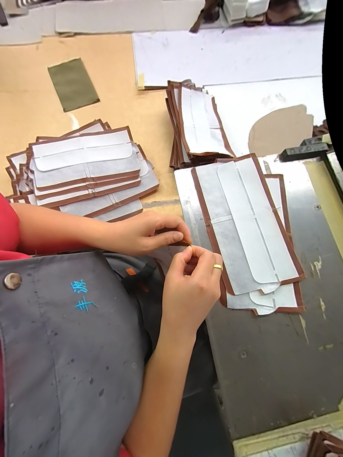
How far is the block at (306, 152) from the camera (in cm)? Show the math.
Edges: (278, 156), (328, 149)
Physical span ≈ 9.4 cm
Span in pixels = √((328 - 278)² + (156 - 149)²) = 50 px
Focal length ≈ 170 px
Distance = focal length × physical span / span in pixels = 170 × 9.4 / 50 = 32.0 cm
